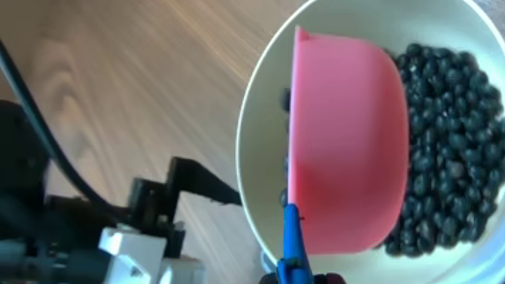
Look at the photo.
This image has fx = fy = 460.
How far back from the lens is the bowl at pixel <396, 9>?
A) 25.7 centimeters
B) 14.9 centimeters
A) 25.7 centimeters

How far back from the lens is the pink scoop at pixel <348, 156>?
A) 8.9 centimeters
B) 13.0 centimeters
B) 13.0 centimeters

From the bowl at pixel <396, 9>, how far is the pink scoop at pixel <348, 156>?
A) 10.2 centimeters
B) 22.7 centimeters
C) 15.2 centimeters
C) 15.2 centimeters

